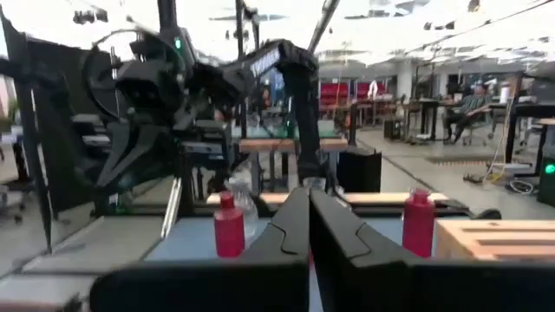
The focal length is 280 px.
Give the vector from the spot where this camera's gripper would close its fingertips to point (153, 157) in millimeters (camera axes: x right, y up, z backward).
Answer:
(-135, 15, -176)

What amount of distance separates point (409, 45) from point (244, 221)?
207.30 inches

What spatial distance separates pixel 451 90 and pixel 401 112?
0.866m

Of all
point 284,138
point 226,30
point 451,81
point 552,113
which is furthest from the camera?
point 451,81

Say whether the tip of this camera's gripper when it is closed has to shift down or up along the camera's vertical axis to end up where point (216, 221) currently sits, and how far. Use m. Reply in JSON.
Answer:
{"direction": "down", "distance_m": 0.114}

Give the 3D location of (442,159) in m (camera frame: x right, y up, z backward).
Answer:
(2.741, -0.080, -4.613)

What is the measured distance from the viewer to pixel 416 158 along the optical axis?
4.891 meters

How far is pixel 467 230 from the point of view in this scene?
0.952 feet

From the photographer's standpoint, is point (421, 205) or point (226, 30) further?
point (226, 30)

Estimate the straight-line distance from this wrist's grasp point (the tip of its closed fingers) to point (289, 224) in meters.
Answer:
0.035

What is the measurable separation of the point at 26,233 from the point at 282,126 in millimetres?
2545

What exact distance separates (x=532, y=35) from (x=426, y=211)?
18.504ft

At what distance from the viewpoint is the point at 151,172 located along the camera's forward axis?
282mm

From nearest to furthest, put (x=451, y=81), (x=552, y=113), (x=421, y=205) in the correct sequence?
(x=421, y=205) < (x=552, y=113) < (x=451, y=81)

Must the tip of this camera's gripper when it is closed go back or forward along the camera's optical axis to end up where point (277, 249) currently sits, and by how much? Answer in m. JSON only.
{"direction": "back", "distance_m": 0.047}

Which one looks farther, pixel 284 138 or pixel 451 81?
pixel 451 81

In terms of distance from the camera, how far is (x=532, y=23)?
4271 millimetres

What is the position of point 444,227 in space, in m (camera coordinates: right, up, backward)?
(0.181, -0.079, -0.302)

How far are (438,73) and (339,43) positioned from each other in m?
1.809

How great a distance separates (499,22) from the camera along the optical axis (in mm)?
4400

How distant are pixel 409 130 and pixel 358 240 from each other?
229.93 inches

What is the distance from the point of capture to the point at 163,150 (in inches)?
11.57

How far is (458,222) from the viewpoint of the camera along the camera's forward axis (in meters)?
0.311

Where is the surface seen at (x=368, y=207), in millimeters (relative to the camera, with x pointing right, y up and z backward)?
(247, -143, -756)

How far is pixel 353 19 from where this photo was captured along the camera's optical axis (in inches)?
188.33

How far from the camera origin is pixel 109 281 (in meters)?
0.035

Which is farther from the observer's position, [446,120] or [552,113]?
[446,120]
